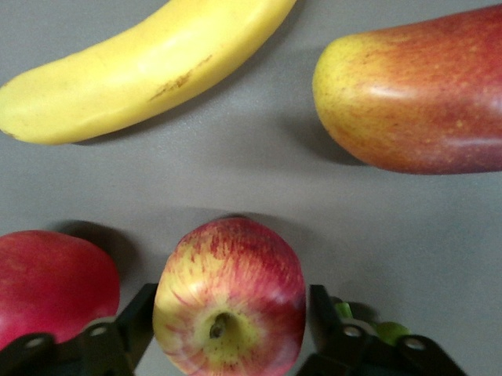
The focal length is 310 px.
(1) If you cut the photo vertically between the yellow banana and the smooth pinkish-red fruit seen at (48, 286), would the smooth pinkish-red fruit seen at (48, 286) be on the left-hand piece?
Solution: Yes.
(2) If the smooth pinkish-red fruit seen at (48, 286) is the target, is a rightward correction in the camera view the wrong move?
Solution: Yes.
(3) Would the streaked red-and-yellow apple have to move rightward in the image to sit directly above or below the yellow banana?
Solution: No.
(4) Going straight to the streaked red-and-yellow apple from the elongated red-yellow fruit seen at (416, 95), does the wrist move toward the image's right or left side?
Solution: Left.
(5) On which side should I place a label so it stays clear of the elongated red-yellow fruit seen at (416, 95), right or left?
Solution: Left.
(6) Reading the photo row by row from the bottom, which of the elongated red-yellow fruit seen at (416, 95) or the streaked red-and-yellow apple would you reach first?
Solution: The streaked red-and-yellow apple.
